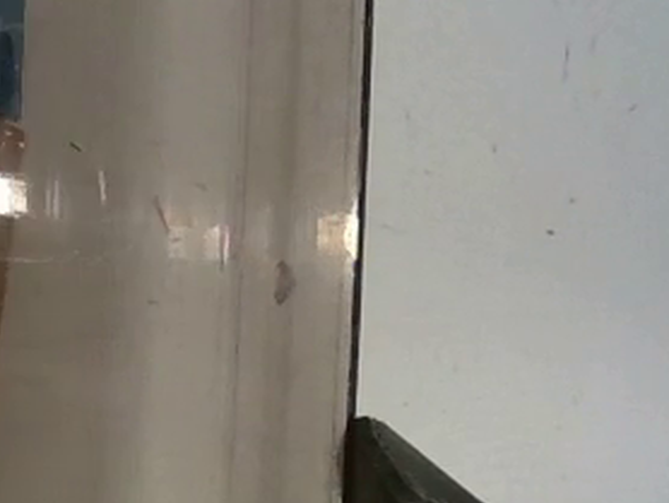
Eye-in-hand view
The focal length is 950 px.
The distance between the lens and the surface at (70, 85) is 19.7 cm.
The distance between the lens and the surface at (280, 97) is 20.4 cm.
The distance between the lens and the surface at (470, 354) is 34.9 cm.
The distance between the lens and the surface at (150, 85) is 20.3 cm.
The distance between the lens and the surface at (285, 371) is 19.7 cm.
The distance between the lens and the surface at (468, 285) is 34.8 cm.
